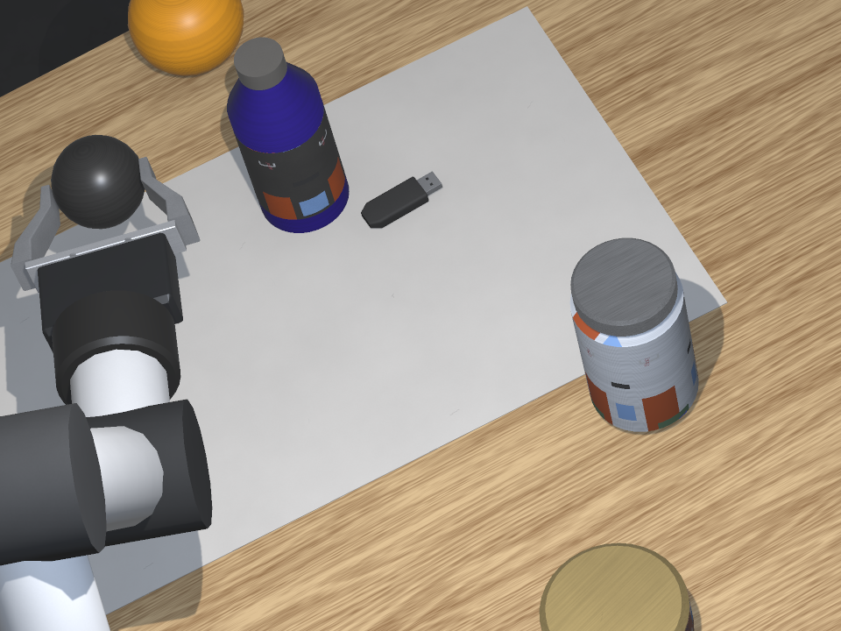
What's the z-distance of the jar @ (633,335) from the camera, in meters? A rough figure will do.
about 1.8 metres

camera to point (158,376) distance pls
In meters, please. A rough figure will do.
about 1.8 metres

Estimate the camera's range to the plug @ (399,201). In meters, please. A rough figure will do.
about 2.0 metres

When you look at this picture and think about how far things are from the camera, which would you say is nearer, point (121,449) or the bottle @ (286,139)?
point (121,449)

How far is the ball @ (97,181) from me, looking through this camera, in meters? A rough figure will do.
about 1.9 metres

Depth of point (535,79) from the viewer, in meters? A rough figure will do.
about 2.1 metres

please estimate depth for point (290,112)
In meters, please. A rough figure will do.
about 2.0 metres

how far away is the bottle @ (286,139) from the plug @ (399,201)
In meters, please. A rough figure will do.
about 0.1 metres

